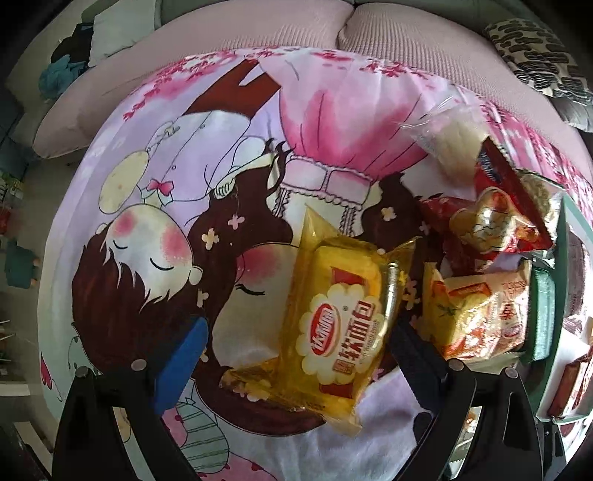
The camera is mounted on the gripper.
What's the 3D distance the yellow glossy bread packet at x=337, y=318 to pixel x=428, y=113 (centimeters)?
They're about 20.8cm apart.
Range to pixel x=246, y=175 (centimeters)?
I'd say 15.0cm.
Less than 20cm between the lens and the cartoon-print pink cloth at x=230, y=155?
Yes.
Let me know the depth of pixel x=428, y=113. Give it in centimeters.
That's 15.9cm.
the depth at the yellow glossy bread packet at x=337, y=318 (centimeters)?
Looks like 8.7cm.
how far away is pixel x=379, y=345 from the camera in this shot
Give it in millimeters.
It's 85mm away.
